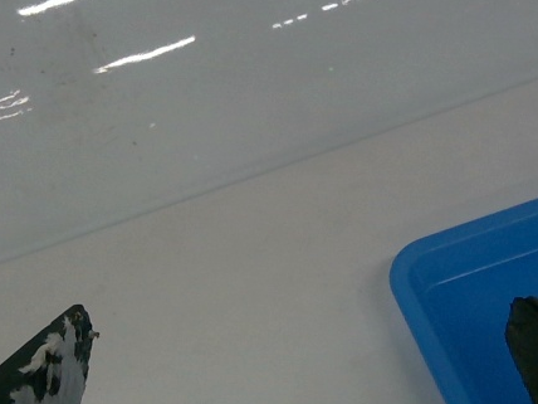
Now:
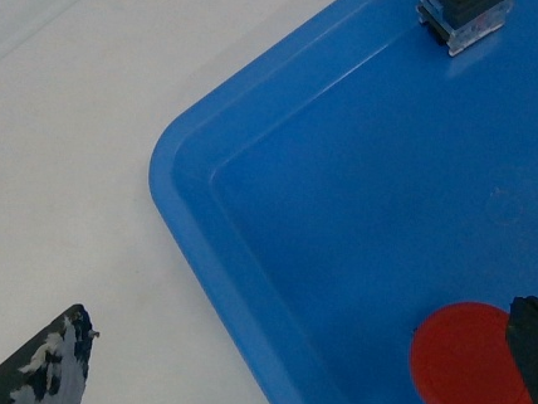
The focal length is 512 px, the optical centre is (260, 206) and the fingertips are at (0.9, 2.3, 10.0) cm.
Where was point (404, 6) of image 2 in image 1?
out of view
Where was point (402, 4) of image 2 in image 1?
out of view
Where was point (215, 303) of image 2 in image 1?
[432, 370]
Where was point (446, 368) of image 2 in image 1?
out of view
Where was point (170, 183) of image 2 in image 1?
[406, 279]
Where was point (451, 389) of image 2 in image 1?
out of view
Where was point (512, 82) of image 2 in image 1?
out of view
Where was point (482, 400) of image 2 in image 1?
out of view
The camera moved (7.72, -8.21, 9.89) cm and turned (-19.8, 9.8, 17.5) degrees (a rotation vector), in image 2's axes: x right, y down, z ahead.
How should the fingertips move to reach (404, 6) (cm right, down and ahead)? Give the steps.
Match in image 1: out of view, so can't triangulate
Estimated depth ≈ 26.7 cm
Right of the camera = (x - centre x) · depth / focal length = (404 - 260) · 26.7 / 512 = 7.5 cm
Down from the camera = (y - centre y) · depth / focal length = (6 - 206) · 26.7 / 512 = -10.4 cm
Offset = (right, down, depth) - fingertips = (7.5, -10.4, 26.7) - (0.9, 2.3, 10.0) = (6.6, -12.7, 16.7) cm
Between the fingers? no
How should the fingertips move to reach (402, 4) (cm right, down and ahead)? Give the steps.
Match in image 1: out of view, so can't triangulate
Estimated depth ≈ 26.5 cm
Right of the camera = (x - centre x) · depth / focal length = (402 - 260) · 26.5 / 512 = 7.3 cm
Down from the camera = (y - centre y) · depth / focal length = (4 - 206) · 26.5 / 512 = -10.5 cm
Offset = (right, down, depth) - fingertips = (7.3, -10.5, 26.5) - (0.9, 2.3, 10.0) = (6.4, -12.8, 16.5) cm
Between the fingers? no
